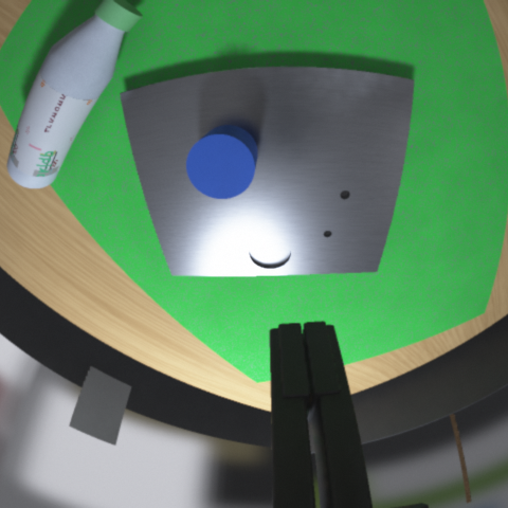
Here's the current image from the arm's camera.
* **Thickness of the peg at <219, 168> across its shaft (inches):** 1.7
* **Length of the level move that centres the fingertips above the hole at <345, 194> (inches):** 1.8
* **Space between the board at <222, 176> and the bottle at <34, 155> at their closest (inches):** 0.5
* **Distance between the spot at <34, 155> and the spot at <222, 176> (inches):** 5.8
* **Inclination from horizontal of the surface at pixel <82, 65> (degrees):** 44
